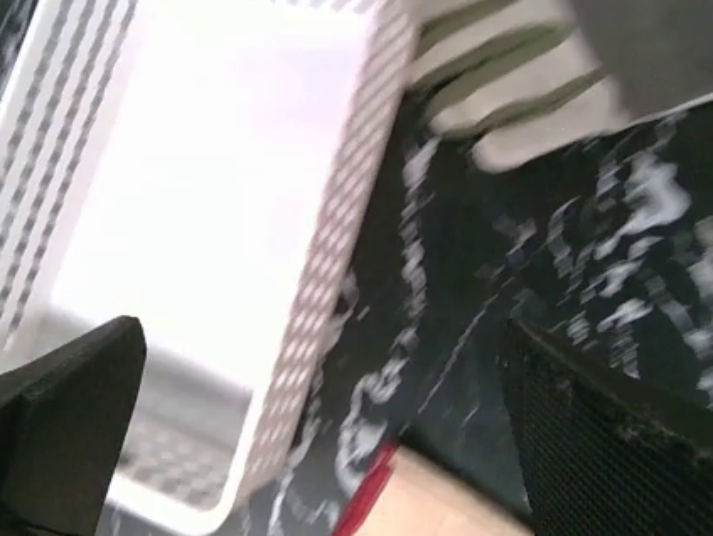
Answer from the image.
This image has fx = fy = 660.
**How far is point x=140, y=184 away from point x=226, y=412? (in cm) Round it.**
Roughly 16 cm.

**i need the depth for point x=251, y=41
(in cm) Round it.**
Roughly 42 cm.

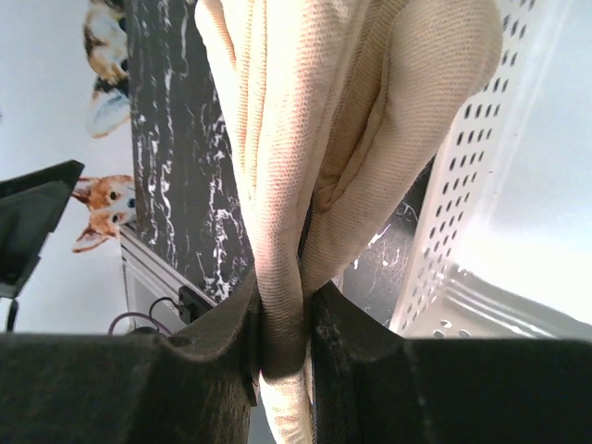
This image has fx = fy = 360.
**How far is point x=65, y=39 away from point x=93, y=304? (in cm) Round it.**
Roughly 49 cm.

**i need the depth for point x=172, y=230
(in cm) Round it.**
Roughly 59 cm.

